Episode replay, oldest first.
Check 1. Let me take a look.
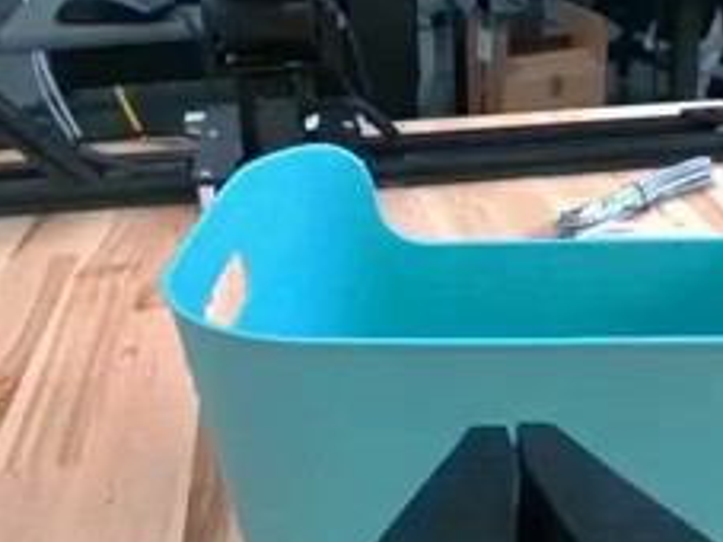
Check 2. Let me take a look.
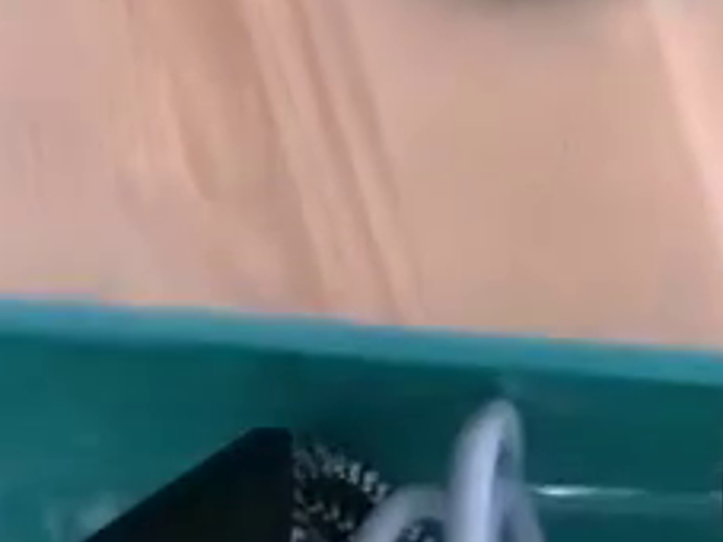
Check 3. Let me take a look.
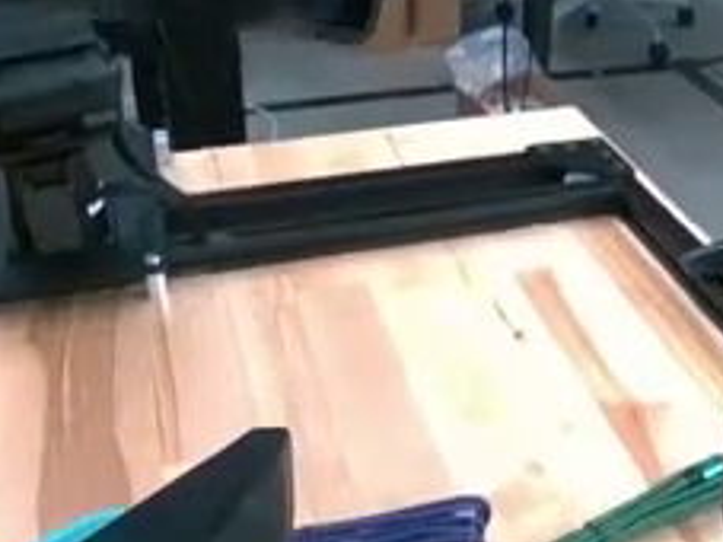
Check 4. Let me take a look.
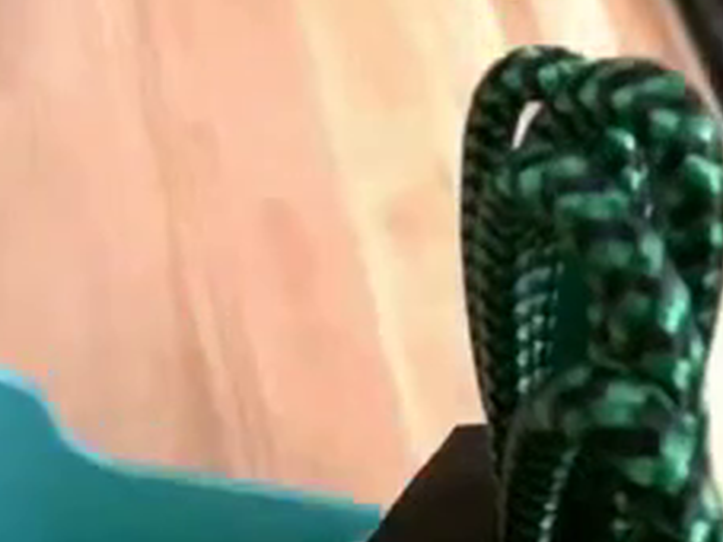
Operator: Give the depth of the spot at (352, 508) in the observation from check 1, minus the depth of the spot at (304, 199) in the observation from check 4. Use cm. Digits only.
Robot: -10.1
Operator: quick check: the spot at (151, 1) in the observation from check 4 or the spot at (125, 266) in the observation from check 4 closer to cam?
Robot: spot at (125, 266) in the observation from check 4
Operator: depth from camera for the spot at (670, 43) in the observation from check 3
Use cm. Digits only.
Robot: 332.4
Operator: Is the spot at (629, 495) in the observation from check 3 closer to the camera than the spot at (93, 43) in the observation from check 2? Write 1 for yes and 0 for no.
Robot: 0
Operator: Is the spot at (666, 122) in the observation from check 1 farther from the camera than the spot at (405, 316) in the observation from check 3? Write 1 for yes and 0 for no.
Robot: 1
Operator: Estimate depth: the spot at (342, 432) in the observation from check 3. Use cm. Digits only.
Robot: 51.8
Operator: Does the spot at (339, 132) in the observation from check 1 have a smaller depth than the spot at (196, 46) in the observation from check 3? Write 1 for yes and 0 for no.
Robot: 1
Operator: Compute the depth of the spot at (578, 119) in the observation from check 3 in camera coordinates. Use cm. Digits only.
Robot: 81.2
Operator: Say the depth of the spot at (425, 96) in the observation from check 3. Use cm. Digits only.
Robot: 291.5
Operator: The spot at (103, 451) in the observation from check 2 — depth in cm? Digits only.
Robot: 14.1
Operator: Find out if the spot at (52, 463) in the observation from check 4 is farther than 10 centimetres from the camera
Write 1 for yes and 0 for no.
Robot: 1
